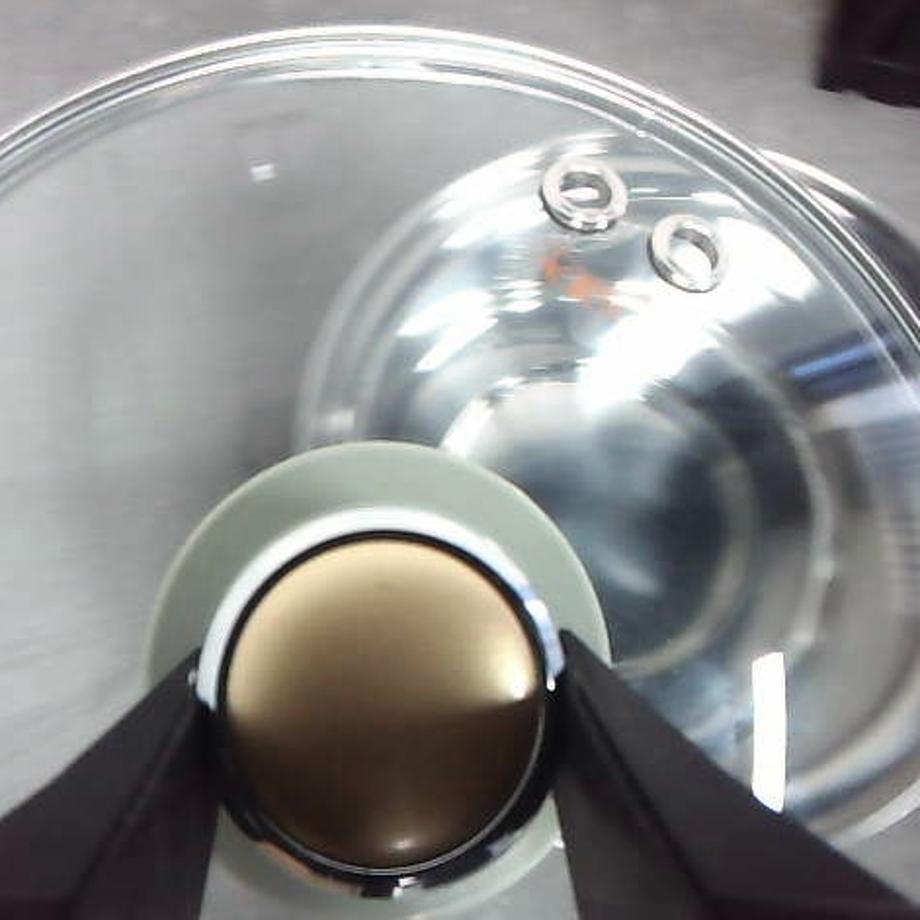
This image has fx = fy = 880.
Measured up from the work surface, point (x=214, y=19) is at 0.0 cm.
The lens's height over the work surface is 41.3 cm.
